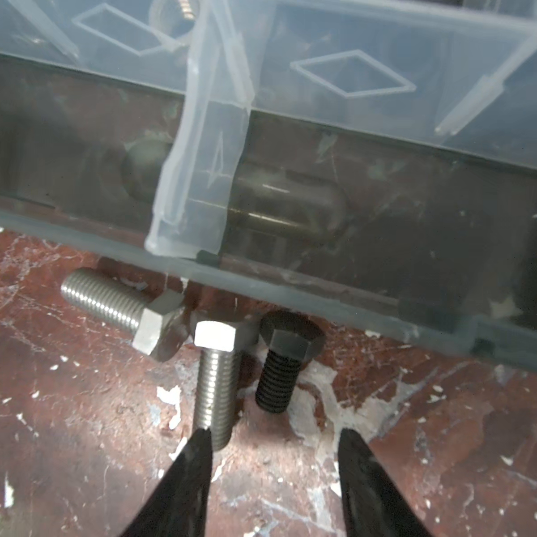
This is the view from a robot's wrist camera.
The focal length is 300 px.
If the arm must stay on the far side of the black bolt at column 292, row 336 from the side bolt at column 122, row 306, which side of the black bolt at column 292, row 336 should it be on, left or right?
A. right
B. left
A

Starting at the black bolt at column 292, row 336 and applying the offset to the side bolt at column 122, row 306 twice, on which side of the side bolt at column 122, row 306 do you land, right or left?
A. left
B. right
A

